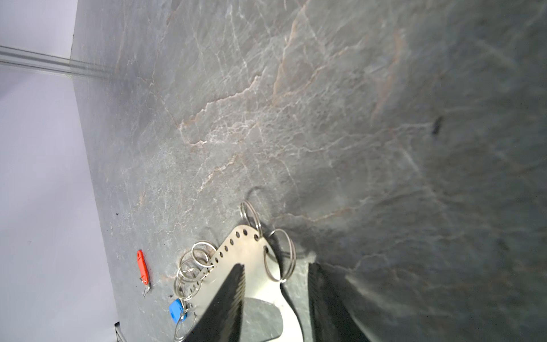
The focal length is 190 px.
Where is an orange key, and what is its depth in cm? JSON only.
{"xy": [145, 278], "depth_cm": 28.2}
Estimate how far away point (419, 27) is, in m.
0.06
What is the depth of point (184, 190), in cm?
17.5
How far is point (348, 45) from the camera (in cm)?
7.4
